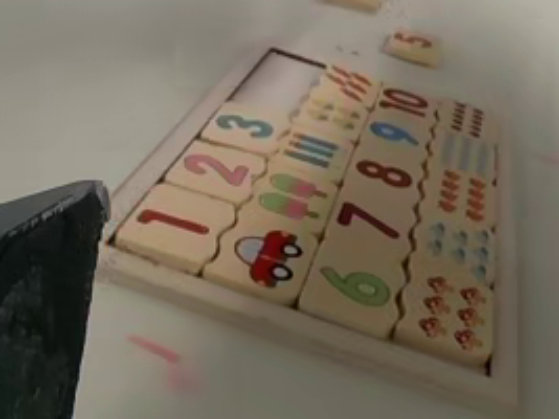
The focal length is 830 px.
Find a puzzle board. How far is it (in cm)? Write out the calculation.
Pixel: (321, 212)
Edge pixels: (160, 149), (513, 268)
Span in pixels = √((513 - 160)² + (268 - 149)²) = 373 px
Actual span ≈ 12.9 cm
Distance = focal length · actual span / span in pixels = 830 · 12.9 / 373 = 28.7 cm
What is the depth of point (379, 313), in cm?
23.9
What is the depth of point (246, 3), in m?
0.457
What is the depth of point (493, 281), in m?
0.270
